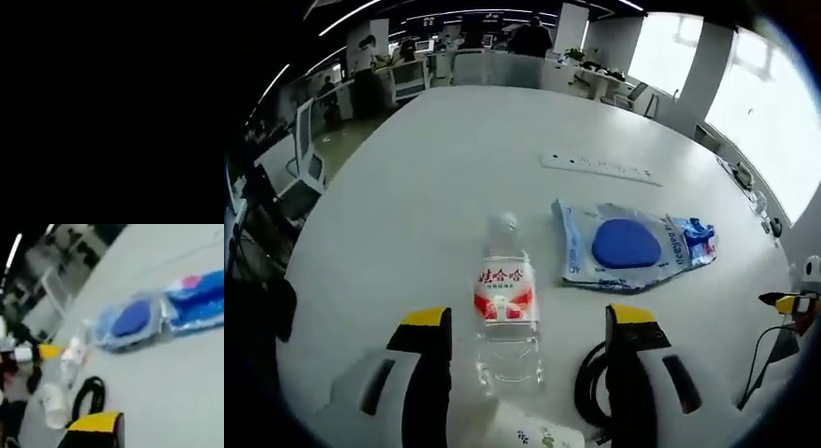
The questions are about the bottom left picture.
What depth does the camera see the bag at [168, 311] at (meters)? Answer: Around 0.305 m.
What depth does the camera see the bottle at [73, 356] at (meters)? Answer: Around 0.481 m.
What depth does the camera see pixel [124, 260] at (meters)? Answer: Around 0.729 m.
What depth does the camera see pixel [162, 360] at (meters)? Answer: Around 0.295 m.
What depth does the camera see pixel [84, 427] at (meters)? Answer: Around 0.095 m.
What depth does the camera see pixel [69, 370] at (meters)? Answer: Around 0.493 m.
